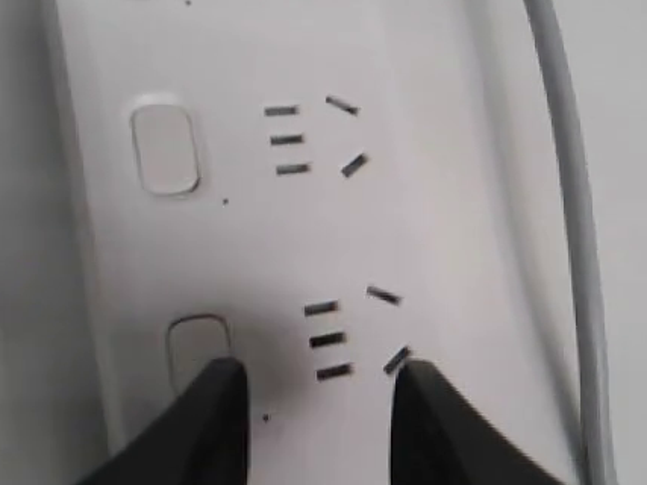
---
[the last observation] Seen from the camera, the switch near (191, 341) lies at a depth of 14 cm.
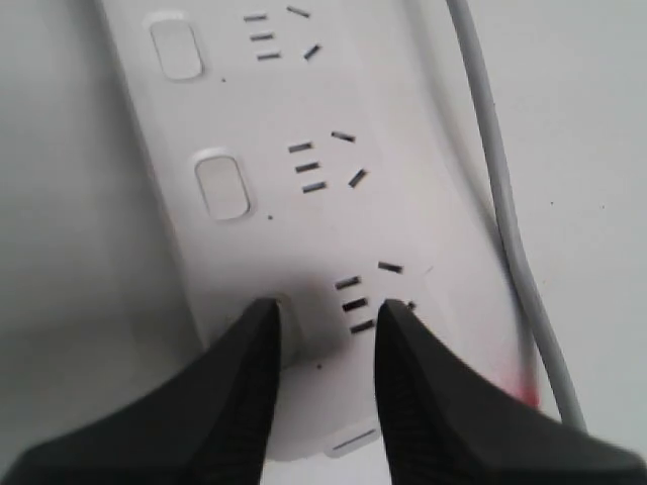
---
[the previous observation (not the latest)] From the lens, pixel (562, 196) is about 21 cm away.
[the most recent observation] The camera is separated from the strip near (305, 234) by 14 cm.
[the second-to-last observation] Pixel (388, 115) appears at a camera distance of 17 cm.
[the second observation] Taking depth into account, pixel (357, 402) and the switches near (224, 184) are 7 cm apart.
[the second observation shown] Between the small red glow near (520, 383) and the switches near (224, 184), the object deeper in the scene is the small red glow.
